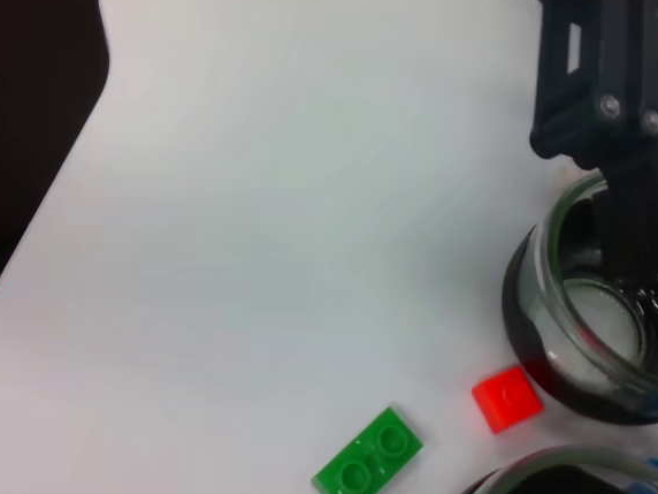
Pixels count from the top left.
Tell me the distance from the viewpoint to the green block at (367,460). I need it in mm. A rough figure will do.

About 212 mm

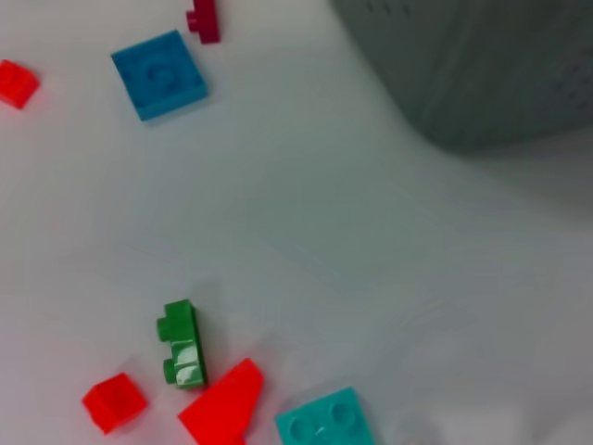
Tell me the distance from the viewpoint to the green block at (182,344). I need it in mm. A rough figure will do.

About 207 mm

